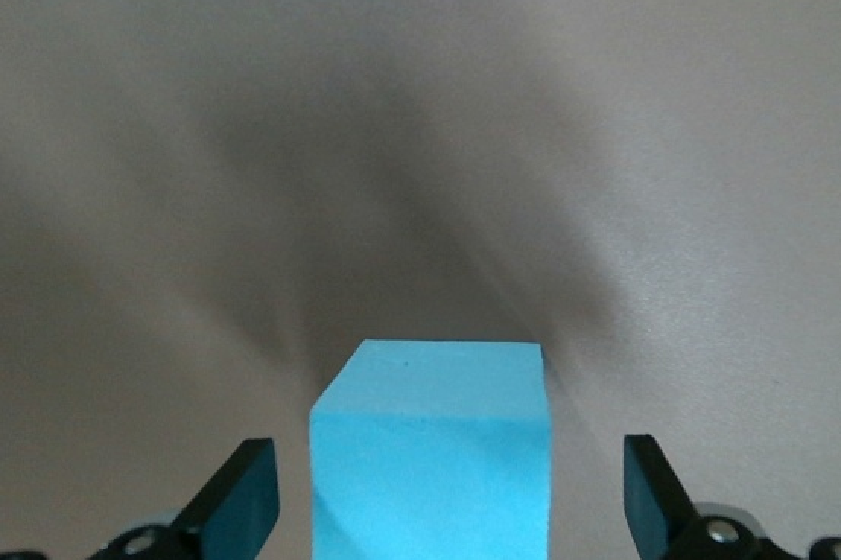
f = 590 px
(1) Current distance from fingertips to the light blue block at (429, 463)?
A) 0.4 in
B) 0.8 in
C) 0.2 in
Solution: B
